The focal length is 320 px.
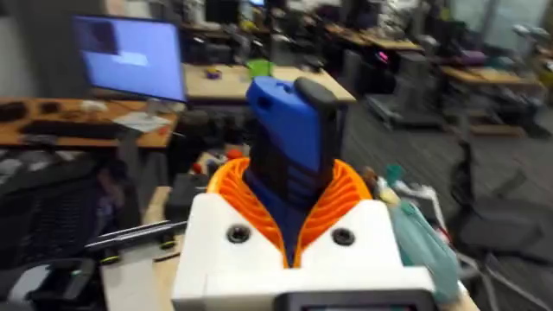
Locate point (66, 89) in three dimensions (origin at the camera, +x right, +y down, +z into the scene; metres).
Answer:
(-2.201, -0.628, 3.247)

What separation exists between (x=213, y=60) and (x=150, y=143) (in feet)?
7.104

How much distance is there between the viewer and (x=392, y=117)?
4204 mm

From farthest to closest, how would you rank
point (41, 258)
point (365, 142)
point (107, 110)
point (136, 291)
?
point (365, 142), point (107, 110), point (41, 258), point (136, 291)

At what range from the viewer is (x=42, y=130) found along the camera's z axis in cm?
159.6

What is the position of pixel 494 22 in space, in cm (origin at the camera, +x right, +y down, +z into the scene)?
(307.4, -182.9, 452.1)

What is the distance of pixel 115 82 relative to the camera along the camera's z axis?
5.629 ft

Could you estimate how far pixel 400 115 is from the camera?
4.261 metres

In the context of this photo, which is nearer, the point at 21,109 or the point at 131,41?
the point at 131,41

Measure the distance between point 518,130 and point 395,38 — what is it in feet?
6.938

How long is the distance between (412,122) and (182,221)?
3.912 meters

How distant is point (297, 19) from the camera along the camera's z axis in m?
5.133

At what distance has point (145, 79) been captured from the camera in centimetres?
162.5

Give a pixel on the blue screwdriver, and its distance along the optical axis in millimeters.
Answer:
[289, 139], 160 millimeters

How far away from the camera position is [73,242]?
2.582 feet

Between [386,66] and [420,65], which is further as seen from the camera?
[386,66]

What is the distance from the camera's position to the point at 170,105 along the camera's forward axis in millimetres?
2027

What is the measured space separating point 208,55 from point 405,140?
2522 millimetres
